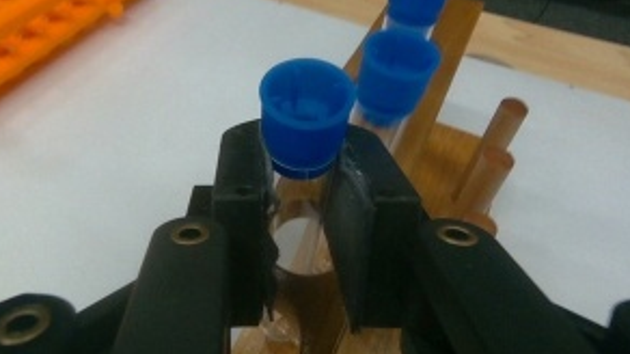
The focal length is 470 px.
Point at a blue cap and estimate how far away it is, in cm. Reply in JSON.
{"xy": [305, 87], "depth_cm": 7.3}
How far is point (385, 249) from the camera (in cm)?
7.3
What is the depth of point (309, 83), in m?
0.07
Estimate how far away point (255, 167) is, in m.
0.08
